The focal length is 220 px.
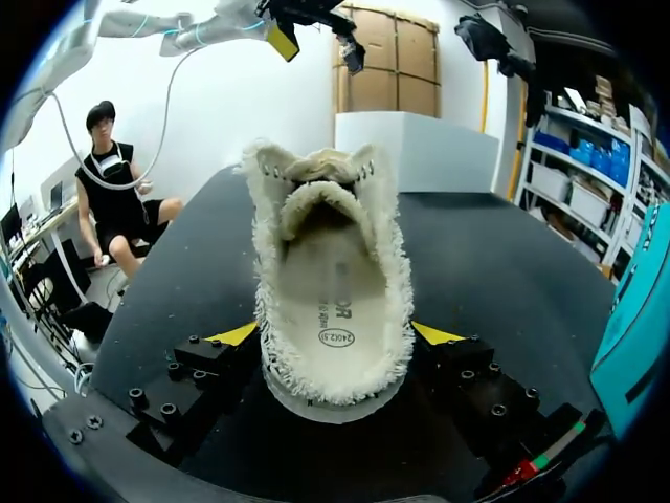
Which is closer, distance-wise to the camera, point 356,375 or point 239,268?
point 356,375

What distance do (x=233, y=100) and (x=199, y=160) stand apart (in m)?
0.482

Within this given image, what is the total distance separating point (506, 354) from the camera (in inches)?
4.12

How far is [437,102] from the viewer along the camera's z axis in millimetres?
1270

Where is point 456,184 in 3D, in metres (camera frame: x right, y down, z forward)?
(0.247, -0.132, 0.394)

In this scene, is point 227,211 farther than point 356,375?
Yes

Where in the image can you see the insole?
[333,299]

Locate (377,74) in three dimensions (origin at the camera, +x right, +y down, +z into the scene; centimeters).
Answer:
(26.5, -113.3, 109.8)

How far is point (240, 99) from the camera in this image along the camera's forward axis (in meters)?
1.095

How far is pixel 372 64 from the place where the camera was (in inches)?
41.44

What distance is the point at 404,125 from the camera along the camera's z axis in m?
0.302

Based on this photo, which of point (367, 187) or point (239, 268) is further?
point (239, 268)

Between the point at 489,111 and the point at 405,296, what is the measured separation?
2.300 m

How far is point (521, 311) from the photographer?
0.134m

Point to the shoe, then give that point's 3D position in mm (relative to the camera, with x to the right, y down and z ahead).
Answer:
(330,272), at (-4, 15, 138)

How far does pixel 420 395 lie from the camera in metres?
0.093

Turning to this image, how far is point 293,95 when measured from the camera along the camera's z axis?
1.166 m

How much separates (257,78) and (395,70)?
91.3 centimetres

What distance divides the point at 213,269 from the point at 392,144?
0.336 m
